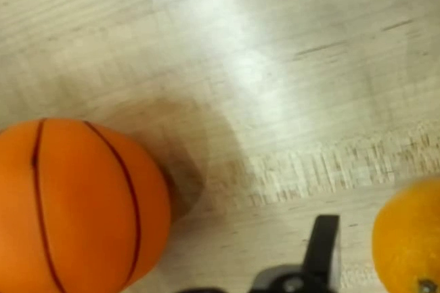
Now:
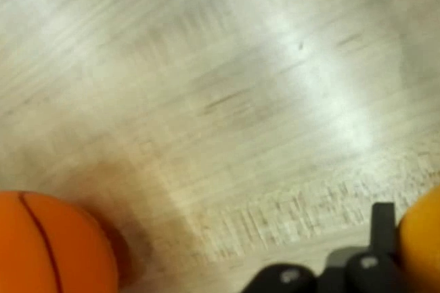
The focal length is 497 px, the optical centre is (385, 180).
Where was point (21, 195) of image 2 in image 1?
[87, 123]
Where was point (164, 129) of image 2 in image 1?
[241, 72]
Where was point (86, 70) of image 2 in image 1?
[160, 4]
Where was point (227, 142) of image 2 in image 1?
[311, 89]
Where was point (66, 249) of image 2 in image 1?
[140, 180]
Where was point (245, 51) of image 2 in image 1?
[349, 5]
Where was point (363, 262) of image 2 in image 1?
on the gripper
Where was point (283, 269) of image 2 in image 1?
on the gripper
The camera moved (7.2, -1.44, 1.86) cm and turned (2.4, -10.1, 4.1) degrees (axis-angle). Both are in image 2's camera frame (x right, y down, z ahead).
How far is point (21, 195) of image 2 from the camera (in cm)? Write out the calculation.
Match in image 1: (87, 123)
Lens distortion: small
Corrected for the turn = (87, 123) rotated by (-2.4, 10.1, -4.1) degrees = (194, 164)
Parallax in x = 194 - 21 = 173 px
Pixels from centre = 194 - 385 = -191 px
Depth = (focal length × move right - pixels from centre × move ahead) / parallax = (497 × 7.2 - (-191) × 1.86) / 173 = (3578.4 - (-355.26)) / 173 = 3933.66 / 173 = 22.7 cm
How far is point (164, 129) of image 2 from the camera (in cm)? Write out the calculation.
Match in image 1: (241, 72)
Lens distortion: small
Corrected for the turn = (241, 72) rotated by (-2.4, 10.1, -4.1) degrees = (327, 104)
Parallax in x = 327 - 164 = 163 px
Pixels from centre = 327 - 385 = -58 px
Depth = (focal length × move right - pixels from centre × move ahead) / parallax = (497 × 7.2 - (-58) × 1.86) / 163 = (3578.4 - (-107.88)) / 163 = 3686.28 / 163 = 22.6 cm
